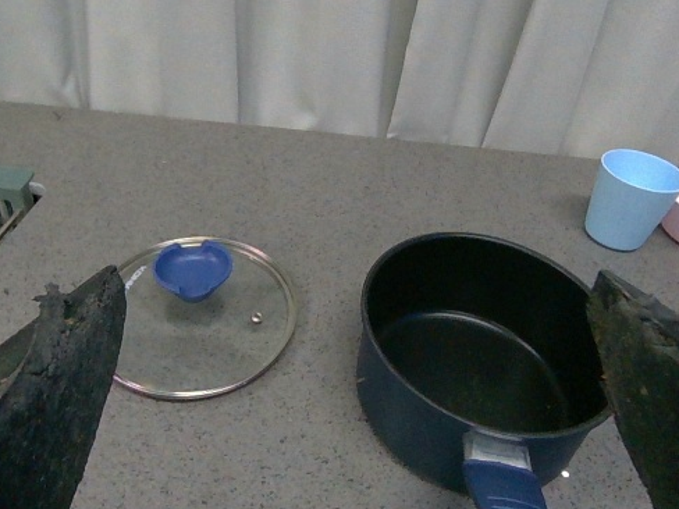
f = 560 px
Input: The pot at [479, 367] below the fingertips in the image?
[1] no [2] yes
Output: 2
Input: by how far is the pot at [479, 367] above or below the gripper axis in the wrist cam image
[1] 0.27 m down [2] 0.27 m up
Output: 1
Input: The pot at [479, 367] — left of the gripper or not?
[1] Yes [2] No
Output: 2
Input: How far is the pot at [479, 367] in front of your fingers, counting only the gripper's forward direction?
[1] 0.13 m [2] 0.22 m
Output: 2
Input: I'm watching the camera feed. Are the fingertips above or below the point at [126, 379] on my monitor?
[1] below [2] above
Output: 2
